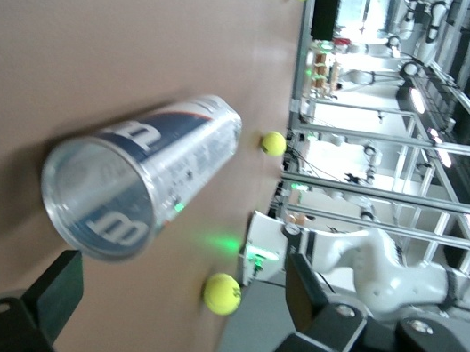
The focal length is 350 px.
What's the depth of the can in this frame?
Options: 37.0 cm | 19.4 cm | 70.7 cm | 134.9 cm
19.4 cm
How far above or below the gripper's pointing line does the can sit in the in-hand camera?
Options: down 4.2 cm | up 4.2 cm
up 4.2 cm
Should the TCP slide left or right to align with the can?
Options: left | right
left
